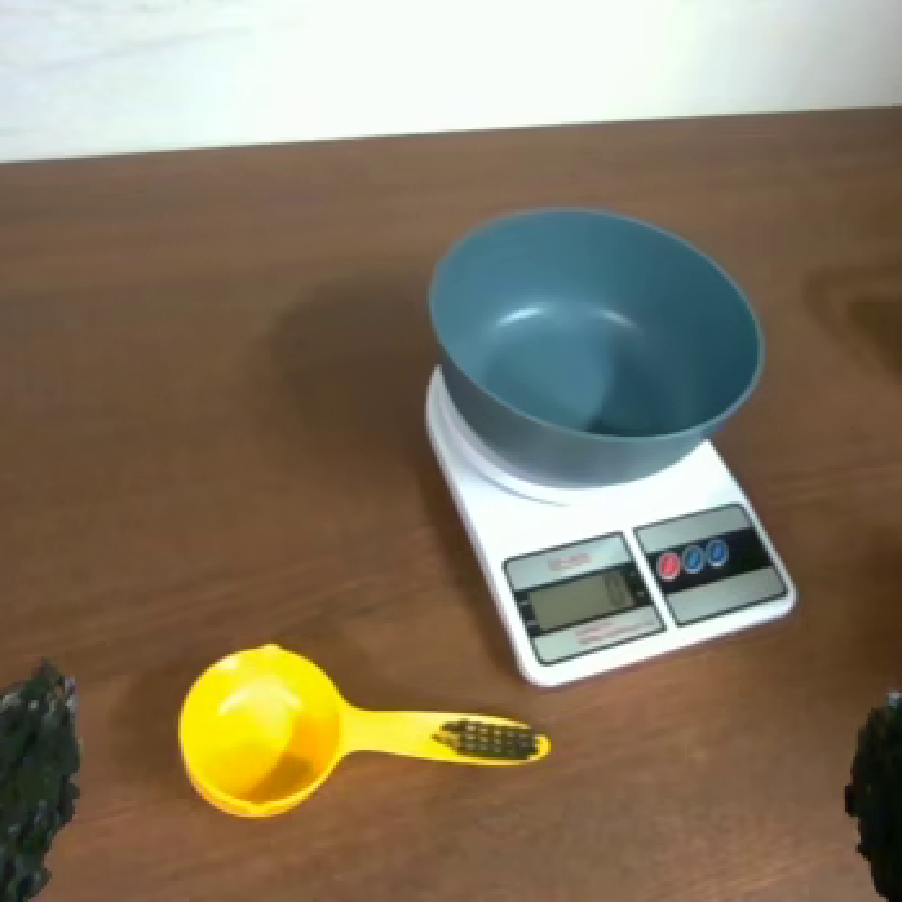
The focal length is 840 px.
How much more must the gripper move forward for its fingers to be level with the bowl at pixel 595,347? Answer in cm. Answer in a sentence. The axial distance from the jaws to the bowl at pixel 595,347 is 39.3 cm.
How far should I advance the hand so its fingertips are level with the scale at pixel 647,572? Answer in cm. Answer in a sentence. Looking down the gripper's axis, the fingertips are behind the scale at pixel 647,572 by 27.9 cm.
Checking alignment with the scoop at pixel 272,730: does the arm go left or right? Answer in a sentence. From the hand's current position, the scoop at pixel 272,730 is to the left.
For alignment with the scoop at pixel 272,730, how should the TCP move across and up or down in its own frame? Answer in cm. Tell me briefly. The gripper should go 8.8 cm left and 19.7 cm down.
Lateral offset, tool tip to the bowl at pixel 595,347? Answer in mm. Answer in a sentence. The side offset from the fingertips to the bowl at pixel 595,347 works out to 68 mm right.
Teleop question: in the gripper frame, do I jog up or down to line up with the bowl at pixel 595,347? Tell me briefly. It's down.
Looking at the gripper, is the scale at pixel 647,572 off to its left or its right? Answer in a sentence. To reach the scale at pixel 647,572, the hand has to go right.
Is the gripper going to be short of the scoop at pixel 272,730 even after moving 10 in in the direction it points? no
